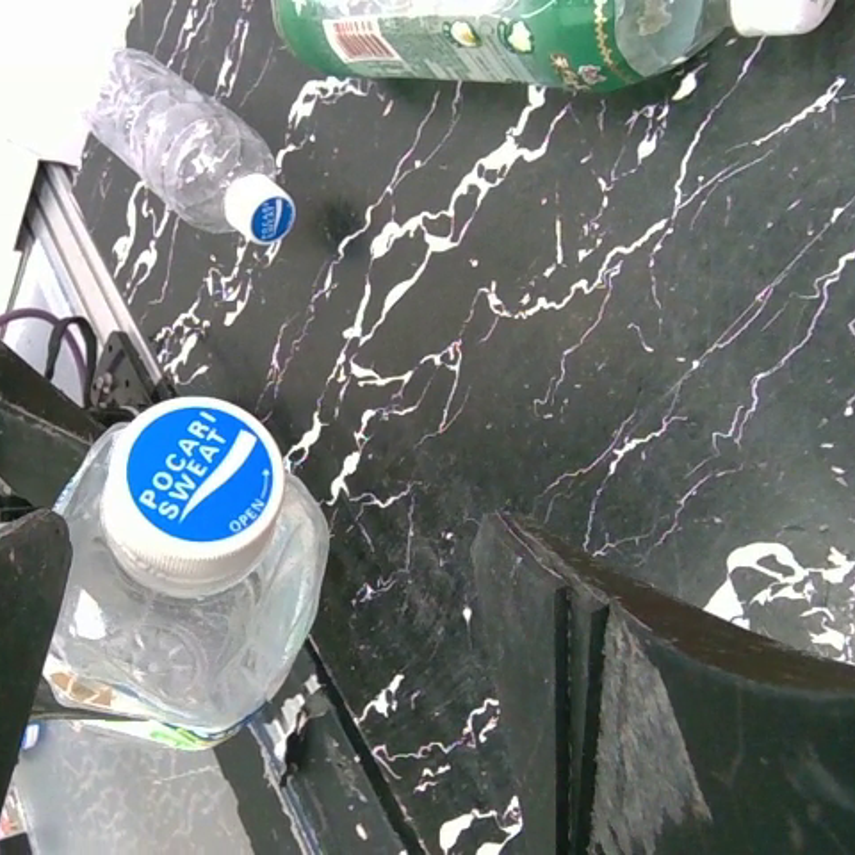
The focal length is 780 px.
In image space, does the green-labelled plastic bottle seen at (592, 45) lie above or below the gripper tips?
above
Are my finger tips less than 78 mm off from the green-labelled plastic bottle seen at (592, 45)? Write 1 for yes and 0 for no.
0
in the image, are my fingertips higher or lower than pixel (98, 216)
lower
